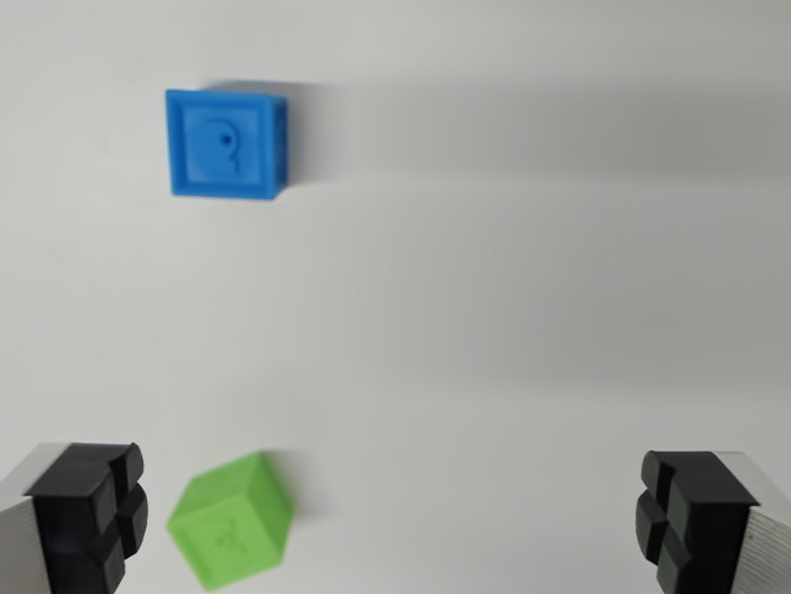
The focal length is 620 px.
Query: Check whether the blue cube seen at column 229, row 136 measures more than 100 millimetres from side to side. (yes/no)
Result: No
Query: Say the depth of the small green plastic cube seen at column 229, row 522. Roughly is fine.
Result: 389 millimetres
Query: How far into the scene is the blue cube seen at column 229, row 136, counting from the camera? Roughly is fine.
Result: 330 millimetres
